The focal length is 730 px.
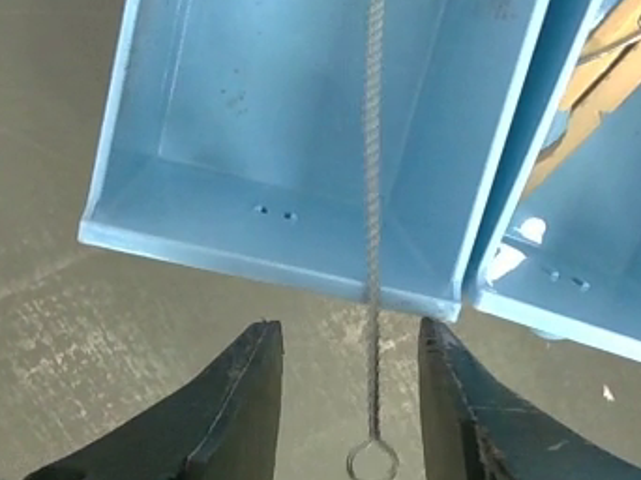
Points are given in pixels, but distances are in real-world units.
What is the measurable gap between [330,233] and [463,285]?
37 millimetres

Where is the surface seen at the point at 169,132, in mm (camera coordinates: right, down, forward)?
(-41, -29, 201)

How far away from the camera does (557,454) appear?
0.262 feet

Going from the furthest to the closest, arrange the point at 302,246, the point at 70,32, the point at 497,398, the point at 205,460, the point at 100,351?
the point at 100,351
the point at 70,32
the point at 302,246
the point at 497,398
the point at 205,460

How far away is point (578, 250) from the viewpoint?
0.712 ft

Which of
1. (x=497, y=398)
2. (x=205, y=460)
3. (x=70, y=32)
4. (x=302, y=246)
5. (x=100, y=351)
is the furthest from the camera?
(x=100, y=351)

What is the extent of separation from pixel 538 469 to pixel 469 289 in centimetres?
7.2

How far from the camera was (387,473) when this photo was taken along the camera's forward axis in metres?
0.237

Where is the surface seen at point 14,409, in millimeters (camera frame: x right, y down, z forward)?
(-92, 51, 221)

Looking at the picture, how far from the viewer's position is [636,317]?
16.6 cm

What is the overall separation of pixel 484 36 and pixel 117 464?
118mm

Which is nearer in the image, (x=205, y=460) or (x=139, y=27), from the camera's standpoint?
(x=205, y=460)

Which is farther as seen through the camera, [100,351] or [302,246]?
[100,351]

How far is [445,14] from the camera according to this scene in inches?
7.69

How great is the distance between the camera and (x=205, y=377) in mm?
111

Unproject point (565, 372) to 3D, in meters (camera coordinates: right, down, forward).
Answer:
(0.079, 0.042, 0.232)

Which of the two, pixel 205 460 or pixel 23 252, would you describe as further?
pixel 23 252

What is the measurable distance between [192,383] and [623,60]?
12.7 centimetres

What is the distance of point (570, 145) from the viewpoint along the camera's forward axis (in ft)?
0.602

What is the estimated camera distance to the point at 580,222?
0.215 meters

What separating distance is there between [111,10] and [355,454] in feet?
0.487

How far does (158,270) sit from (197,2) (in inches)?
2.97

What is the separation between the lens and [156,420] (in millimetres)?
93
